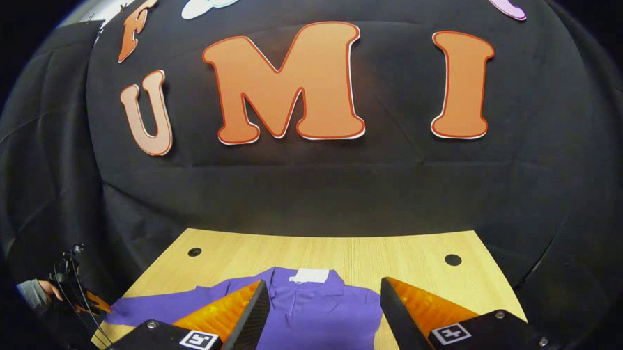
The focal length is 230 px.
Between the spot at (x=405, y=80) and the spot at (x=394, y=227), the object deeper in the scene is the spot at (x=394, y=227).
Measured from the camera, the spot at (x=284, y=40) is 37.9 cm away.
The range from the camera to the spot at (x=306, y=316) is 39.6 cm.
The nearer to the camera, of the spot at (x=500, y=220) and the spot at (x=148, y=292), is the spot at (x=148, y=292).
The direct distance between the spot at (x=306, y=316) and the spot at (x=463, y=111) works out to 61.9 cm.
